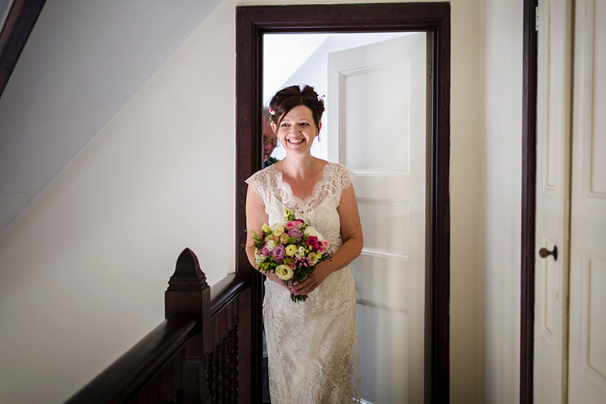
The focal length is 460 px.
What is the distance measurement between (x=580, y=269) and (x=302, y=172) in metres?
1.28

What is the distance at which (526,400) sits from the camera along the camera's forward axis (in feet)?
5.10

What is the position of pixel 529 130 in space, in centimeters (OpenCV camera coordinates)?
(74, -24, 154)

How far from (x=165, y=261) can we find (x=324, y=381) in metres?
1.05

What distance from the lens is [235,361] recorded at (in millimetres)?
2036

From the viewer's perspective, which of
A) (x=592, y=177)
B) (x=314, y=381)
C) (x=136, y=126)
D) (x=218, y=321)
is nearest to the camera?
(x=592, y=177)

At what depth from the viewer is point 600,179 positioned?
3.53ft

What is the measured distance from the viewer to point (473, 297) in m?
2.31

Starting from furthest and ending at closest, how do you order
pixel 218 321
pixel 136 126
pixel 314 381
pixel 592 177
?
pixel 136 126 → pixel 314 381 → pixel 218 321 → pixel 592 177

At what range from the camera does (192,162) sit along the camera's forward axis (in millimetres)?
2397

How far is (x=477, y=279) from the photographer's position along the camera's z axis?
90.8 inches

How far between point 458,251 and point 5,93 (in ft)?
6.66

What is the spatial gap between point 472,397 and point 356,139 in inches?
59.1

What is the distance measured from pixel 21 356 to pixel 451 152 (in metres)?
2.58

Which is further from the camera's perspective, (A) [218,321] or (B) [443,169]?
(B) [443,169]

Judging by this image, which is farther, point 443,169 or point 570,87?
point 443,169

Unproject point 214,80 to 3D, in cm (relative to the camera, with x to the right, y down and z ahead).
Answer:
(-46, -64, 237)

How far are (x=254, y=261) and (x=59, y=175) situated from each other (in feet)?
4.07

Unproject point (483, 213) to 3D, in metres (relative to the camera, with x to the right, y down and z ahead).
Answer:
(0.86, 0.06, 2.22)

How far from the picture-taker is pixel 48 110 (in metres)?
1.77

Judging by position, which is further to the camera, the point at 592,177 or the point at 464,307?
the point at 464,307

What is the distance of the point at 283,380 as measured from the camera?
6.83 feet

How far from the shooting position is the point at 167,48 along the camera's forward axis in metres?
2.27
